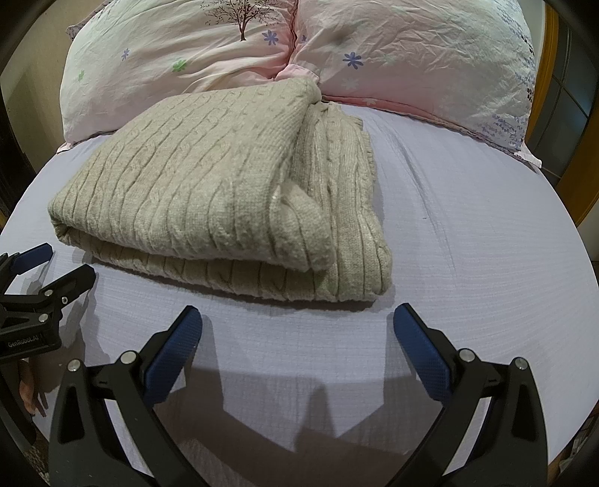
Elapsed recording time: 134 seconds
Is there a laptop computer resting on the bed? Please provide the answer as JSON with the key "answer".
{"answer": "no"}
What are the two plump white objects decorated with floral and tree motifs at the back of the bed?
They are pillows.
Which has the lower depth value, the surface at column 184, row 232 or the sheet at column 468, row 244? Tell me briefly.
It's the surface at column 184, row 232.
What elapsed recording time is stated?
The stated elapsed recording time is 134 seconds.
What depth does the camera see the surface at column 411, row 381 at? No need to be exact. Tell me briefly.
It's about 9 centimetres away.
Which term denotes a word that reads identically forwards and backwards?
A palindrome
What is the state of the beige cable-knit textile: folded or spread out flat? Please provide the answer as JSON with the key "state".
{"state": "folded"}
